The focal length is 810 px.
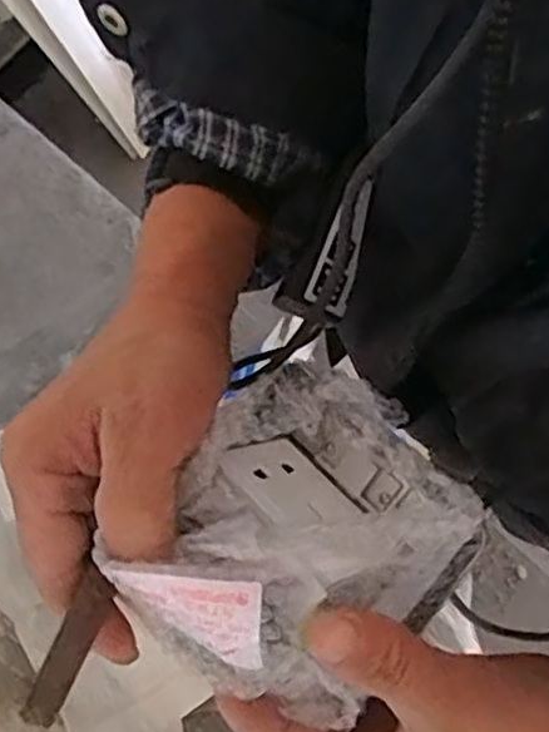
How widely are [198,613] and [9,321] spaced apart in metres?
0.788

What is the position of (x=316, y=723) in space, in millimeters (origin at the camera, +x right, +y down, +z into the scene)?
(16, 137, 304)

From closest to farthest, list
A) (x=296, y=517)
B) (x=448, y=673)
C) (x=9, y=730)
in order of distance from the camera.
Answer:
(x=448, y=673), (x=296, y=517), (x=9, y=730)

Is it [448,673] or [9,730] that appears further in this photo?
[9,730]

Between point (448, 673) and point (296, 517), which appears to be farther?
point (296, 517)

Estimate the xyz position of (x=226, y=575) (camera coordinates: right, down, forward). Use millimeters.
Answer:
(-16, 71, 273)

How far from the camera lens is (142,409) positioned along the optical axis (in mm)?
279

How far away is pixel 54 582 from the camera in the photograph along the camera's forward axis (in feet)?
0.966

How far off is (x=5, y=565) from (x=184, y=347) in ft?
1.896

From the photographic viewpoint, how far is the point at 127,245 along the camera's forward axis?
3.266 ft

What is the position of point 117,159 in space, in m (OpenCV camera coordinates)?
(-0.272, -0.359, 1.446)

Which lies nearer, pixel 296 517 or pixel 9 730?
pixel 296 517

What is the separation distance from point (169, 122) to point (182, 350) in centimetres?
10.2

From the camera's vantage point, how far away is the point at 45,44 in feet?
3.861

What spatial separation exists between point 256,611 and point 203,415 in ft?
0.232

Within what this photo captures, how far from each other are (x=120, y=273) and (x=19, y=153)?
0.676 feet

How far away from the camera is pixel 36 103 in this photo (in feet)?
4.865

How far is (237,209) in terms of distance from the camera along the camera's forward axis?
0.341 meters

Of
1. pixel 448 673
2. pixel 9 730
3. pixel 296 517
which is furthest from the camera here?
pixel 9 730

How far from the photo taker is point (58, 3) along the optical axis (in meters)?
1.133

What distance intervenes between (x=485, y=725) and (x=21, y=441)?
7.36 inches

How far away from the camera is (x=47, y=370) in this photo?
984mm

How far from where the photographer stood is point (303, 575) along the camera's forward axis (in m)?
0.276
